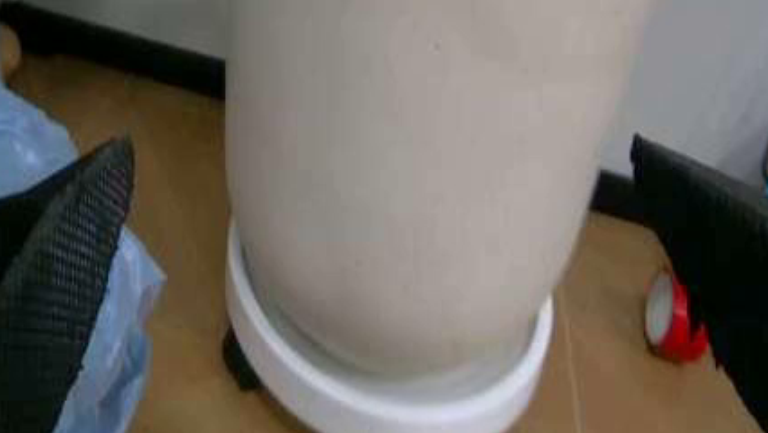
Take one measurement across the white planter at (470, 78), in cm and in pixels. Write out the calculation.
True size ≈ 33.8 cm
Edges: (229, 36), (618, 105)
Apparent size = sqrt((618 - 229)^2 + (105 - 36)^2) = 395 px
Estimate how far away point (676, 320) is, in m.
0.750
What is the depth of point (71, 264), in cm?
8.8
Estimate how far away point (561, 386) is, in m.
0.747
